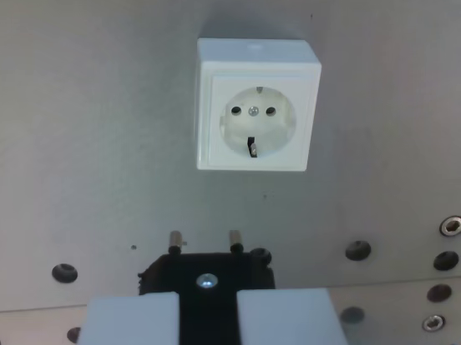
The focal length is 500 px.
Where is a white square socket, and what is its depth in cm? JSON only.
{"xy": [257, 84], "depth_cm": 24.1}
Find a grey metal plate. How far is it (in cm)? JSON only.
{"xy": [61, 144], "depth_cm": 31.5}
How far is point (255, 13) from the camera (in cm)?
28.1
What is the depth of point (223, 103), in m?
0.248
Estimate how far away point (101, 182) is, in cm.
32.7
